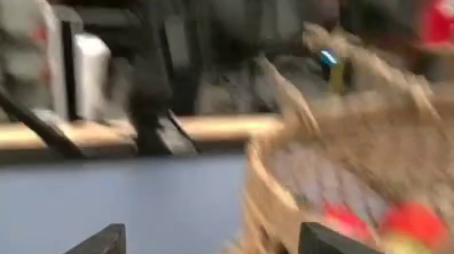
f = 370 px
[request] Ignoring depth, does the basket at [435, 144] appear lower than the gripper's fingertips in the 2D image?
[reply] no
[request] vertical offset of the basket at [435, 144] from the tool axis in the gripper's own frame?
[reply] down: 1.9 inches
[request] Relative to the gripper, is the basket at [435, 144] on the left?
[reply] no
